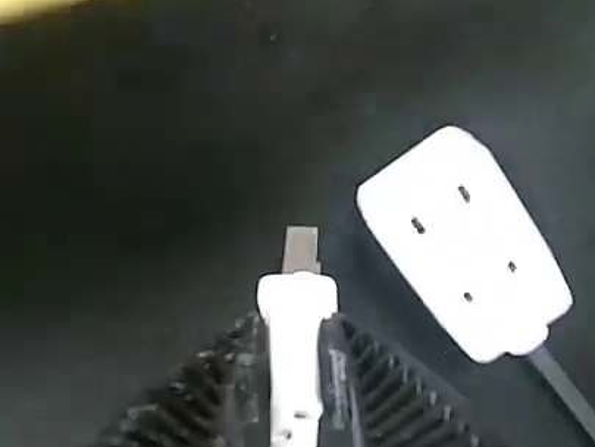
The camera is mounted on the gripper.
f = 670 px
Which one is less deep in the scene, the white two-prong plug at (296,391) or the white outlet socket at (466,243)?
The white two-prong plug.
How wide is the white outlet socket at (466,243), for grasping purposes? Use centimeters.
About 3.2 cm.
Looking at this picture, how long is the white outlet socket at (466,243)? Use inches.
About 2.2 in.
